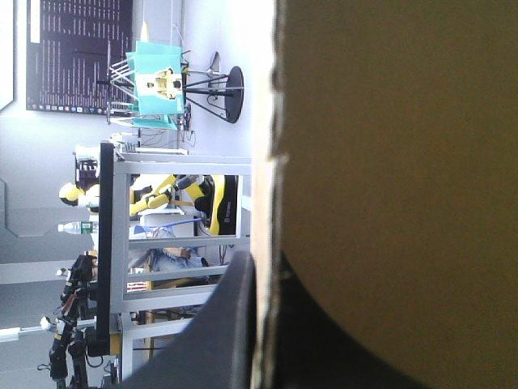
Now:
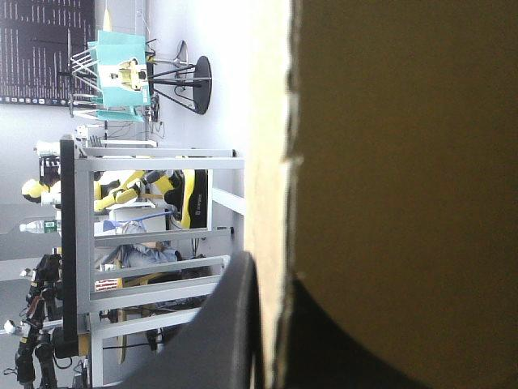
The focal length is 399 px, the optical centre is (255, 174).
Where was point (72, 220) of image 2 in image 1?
[109, 220]
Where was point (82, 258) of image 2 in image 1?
[116, 259]
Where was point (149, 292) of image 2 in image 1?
[177, 296]
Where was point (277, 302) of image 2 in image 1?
moved
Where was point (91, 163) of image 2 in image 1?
[128, 166]
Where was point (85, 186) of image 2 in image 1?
[122, 188]
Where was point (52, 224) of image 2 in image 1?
[88, 226]
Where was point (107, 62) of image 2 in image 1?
[144, 72]
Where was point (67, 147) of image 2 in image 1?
[107, 150]
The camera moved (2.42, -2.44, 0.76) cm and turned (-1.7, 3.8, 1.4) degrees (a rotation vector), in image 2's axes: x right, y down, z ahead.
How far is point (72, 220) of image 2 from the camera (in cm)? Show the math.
In image 1: (109, 220)
Lens distortion: small
With the camera's turn undone = (109, 220) rotated by (1.7, -3.8, -1.4) degrees = (80, 213)
Disparity in x = 80 - 72 = 8 px, too small to triangulate
Estimated depth ≈ 169.2 cm
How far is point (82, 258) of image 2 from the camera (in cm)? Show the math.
In image 1: (116, 259)
Lens distortion: small
With the camera's turn undone = (116, 259) rotated by (1.7, -3.8, -1.4) degrees = (89, 252)
Disparity in x = 89 - 82 = 7 px, too small to triangulate
Estimated depth ≈ 175.3 cm
